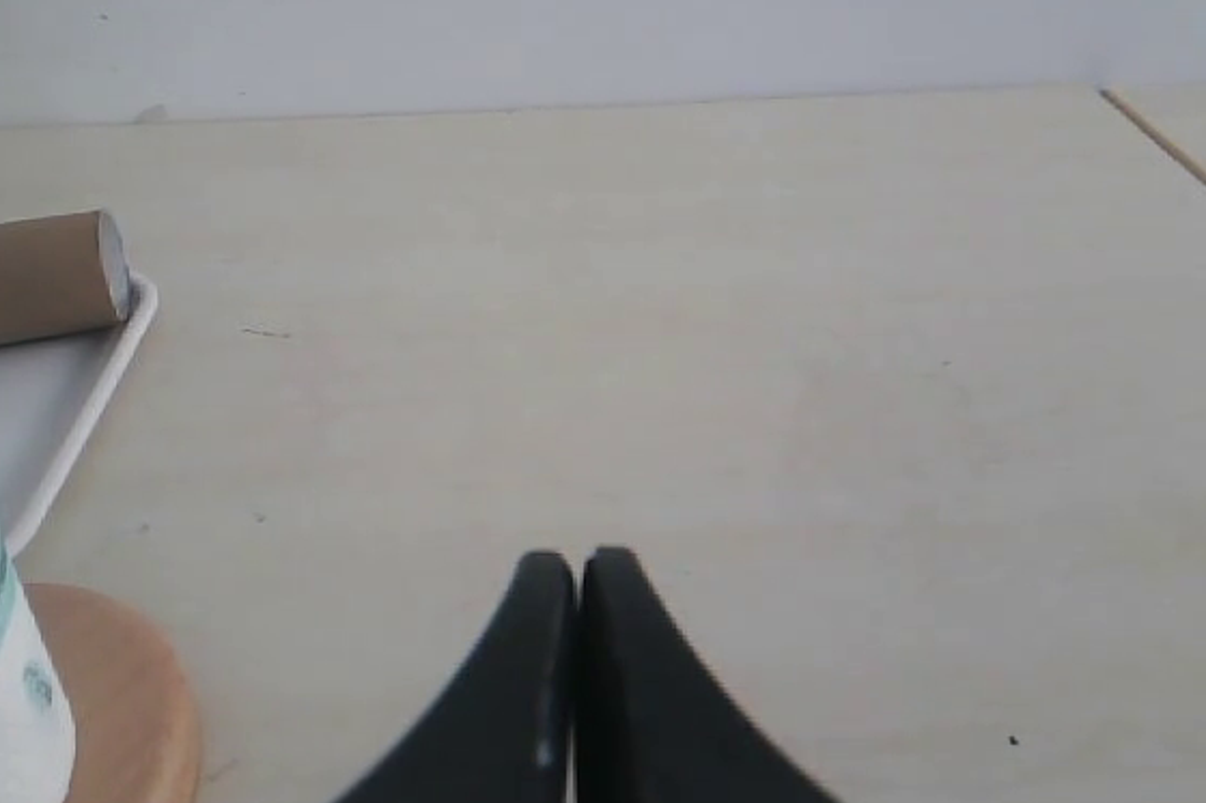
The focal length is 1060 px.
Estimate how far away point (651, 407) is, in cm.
41.3
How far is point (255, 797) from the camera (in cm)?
28.2
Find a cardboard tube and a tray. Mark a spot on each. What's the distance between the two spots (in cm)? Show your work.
Cardboard tube: at (37, 278), depth ≈ 43.6 cm
Tray: at (26, 403), depth ≈ 42.4 cm
Gap in the image plane ≈ 5.0 cm
Depth gap = 43.6 − 42.4 = 1.2 cm
Straight-line distance = √(gap in the image plane² + depth gap²) = √(5.0² + 1.2²) = 5.1 cm
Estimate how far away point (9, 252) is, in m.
0.436
